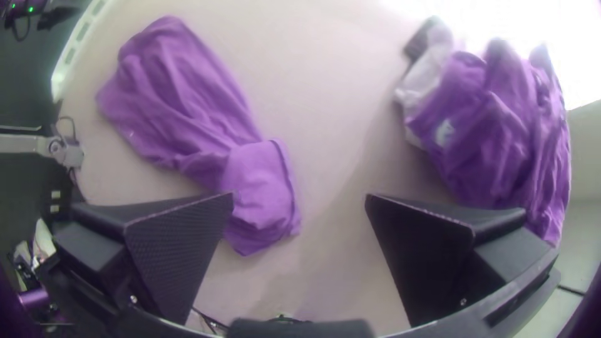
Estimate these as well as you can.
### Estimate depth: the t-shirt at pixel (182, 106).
Approximately 30 centimeters

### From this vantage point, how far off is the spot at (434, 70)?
Approximately 27 centimeters

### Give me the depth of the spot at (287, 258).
Approximately 30 centimeters

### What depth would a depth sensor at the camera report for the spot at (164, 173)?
Approximately 32 centimeters

